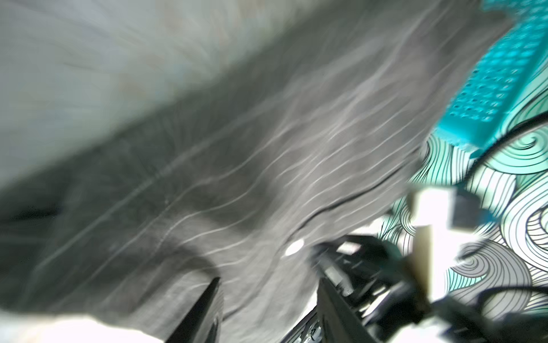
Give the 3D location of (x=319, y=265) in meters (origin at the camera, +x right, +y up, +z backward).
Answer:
(0.047, -0.081, -0.185)

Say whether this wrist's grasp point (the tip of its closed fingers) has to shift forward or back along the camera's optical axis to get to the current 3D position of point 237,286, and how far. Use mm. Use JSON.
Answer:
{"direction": "forward", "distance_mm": 43}

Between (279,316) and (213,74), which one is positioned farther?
(279,316)

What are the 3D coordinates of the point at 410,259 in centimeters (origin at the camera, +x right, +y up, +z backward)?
(13.0, -7.4, -17.9)

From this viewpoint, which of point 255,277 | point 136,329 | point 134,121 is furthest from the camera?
point 255,277

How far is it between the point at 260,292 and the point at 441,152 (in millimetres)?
710

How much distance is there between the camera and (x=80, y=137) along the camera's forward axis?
0.062m

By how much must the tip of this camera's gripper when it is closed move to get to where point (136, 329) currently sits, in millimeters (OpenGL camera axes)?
(-71, -26, -8)

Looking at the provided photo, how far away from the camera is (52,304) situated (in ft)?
0.232

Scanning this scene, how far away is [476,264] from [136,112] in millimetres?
855

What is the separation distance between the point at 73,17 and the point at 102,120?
26 mm

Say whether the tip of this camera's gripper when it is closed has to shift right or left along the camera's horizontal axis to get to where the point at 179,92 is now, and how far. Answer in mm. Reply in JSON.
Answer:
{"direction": "left", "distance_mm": 34}

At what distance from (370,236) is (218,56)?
0.657 feet

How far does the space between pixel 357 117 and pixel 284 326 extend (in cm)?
21.8

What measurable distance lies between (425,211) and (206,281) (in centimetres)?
17.1

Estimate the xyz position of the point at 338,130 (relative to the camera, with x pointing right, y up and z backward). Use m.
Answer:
(0.037, 0.022, -0.103)

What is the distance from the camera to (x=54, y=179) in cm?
6.3

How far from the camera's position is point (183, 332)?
6.1cm

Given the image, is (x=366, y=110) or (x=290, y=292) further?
(x=290, y=292)

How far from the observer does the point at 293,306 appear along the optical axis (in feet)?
0.674

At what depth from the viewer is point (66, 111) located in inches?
2.24

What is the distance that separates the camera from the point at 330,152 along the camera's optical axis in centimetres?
11.1

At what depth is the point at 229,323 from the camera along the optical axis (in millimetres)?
154

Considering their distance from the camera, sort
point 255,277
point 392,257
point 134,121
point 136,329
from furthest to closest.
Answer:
point 392,257, point 255,277, point 136,329, point 134,121

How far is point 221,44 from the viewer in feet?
0.248

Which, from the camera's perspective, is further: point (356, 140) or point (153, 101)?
point (356, 140)

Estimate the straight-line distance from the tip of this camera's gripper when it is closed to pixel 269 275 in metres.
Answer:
0.063
